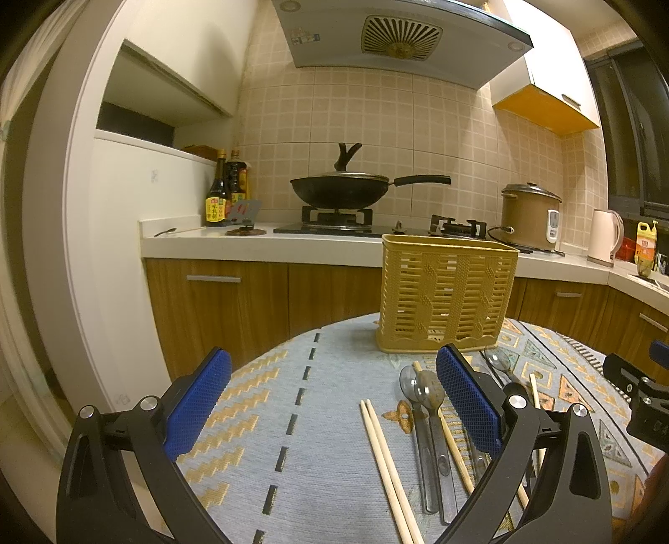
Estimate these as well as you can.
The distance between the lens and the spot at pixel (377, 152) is 0.99 m.
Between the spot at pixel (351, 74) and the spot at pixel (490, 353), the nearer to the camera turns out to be the spot at pixel (490, 353).
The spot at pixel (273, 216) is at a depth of 1.07 m.
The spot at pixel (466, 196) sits 1.02 m from the camera.
